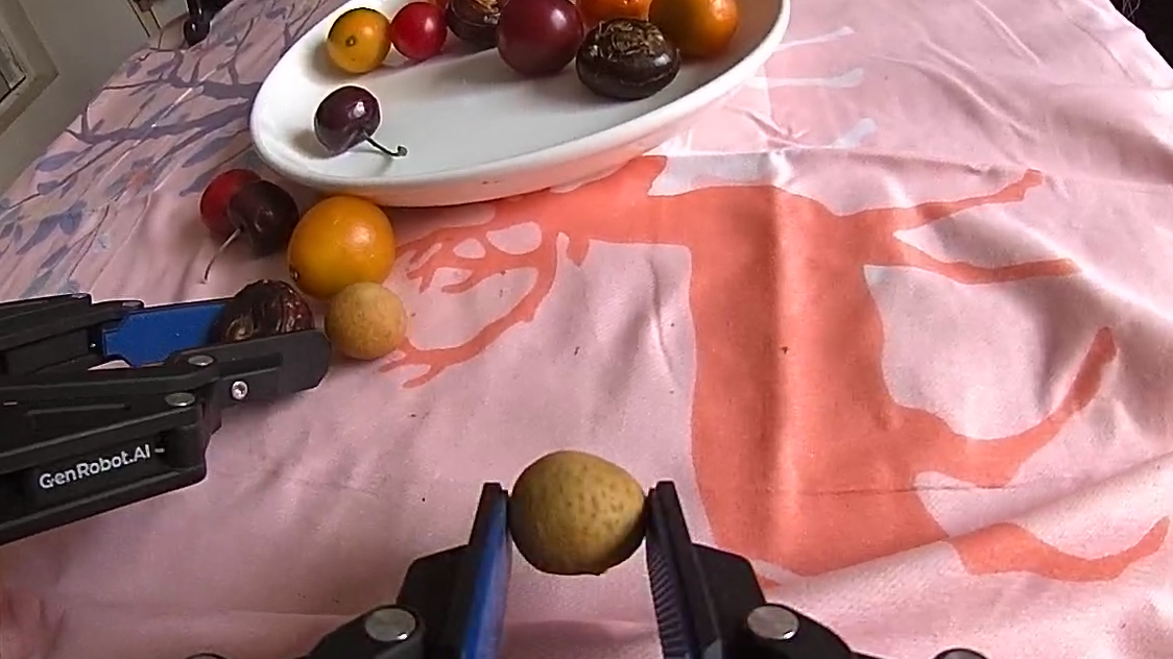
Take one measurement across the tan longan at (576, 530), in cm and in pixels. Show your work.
Physical size: about 2.3 cm
Opposite edges: (574, 575), (580, 451)
Size in the image = sqrt((580 - 574)^2 + (575 - 451)^2) = 124 px
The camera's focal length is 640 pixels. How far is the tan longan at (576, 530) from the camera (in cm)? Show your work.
Distance from the camera = focal length * physical size / size in the image = 640 * 2.3 / 124 = 11.9 cm
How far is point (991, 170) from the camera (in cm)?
19.4
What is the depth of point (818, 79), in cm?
24.5
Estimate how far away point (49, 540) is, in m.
0.17
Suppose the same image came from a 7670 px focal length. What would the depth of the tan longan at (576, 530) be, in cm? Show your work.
Distance from the camera = focal length * physical size / size in the image = 7670 * 2.3 / 124 = 142.3 cm
